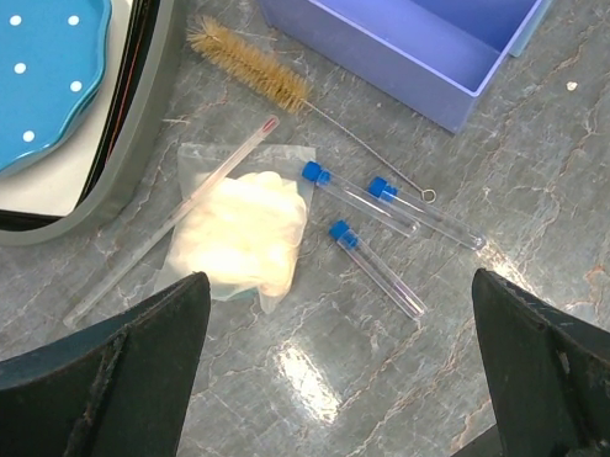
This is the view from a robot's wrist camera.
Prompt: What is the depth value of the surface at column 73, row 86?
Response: 32 cm

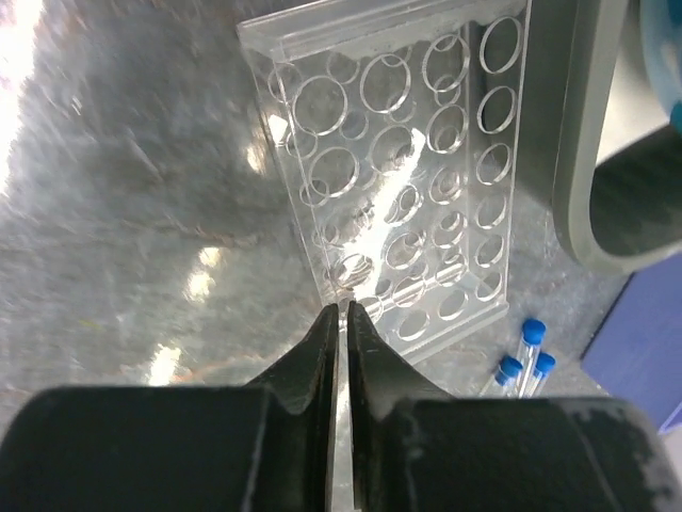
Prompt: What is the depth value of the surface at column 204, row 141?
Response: 13 cm

